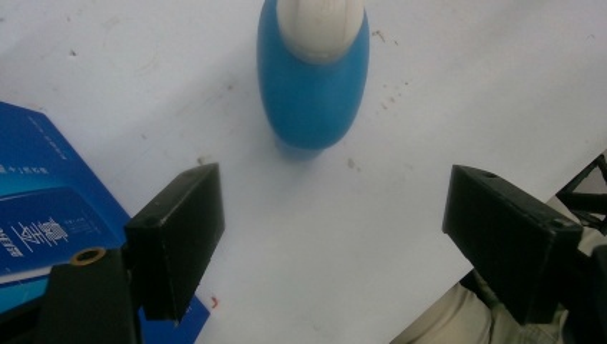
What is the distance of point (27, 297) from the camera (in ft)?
0.514

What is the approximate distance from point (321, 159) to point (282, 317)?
6.18 inches

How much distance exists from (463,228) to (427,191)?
0.734 feet

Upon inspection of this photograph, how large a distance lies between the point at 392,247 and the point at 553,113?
214mm

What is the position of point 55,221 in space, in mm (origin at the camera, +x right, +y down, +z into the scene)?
(-164, 32, 203)

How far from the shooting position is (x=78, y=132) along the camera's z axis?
288mm

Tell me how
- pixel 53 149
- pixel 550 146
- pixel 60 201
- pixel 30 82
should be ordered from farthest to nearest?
pixel 550 146, pixel 30 82, pixel 53 149, pixel 60 201

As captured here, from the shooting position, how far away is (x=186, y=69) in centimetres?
29.3

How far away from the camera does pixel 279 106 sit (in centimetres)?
14.0

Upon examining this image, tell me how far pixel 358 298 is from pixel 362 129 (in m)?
0.165

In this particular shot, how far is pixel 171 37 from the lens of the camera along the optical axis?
0.292 metres

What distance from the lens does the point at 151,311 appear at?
7.5 centimetres

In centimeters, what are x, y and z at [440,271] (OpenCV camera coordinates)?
(13.6, 9.9, 30.8)

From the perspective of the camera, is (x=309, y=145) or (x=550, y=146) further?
(x=550, y=146)

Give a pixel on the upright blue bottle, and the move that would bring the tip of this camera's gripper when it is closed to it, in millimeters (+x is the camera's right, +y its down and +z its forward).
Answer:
(314,79), offset (-5, -46, 14)

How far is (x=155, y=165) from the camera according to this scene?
0.958 feet

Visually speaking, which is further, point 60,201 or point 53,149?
point 53,149

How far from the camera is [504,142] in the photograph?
1.023 feet
